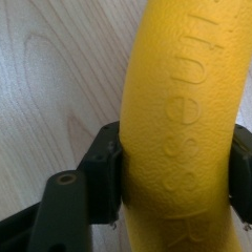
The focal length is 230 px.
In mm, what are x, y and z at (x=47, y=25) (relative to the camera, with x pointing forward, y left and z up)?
(110, 36, 47)

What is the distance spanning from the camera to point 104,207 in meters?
0.073

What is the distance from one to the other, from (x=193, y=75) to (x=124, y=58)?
0.054m

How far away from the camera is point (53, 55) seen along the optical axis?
0.366 ft

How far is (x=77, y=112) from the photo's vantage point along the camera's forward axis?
0.370 ft

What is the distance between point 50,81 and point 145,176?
7.0cm

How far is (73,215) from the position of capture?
0.055 m

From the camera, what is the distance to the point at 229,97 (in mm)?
63

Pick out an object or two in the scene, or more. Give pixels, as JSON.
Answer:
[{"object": "ring", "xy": [182, 105]}]

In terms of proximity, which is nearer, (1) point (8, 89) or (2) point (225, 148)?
(2) point (225, 148)

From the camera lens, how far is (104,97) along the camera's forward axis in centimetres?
11.0

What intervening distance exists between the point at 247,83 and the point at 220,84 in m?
0.051

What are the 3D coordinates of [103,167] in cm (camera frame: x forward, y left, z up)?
(6.9, 0.6, -1.2)

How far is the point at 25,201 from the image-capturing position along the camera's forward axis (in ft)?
0.397

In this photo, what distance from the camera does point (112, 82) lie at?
0.358ft

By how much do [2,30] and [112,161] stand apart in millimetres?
88

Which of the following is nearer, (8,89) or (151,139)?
(151,139)
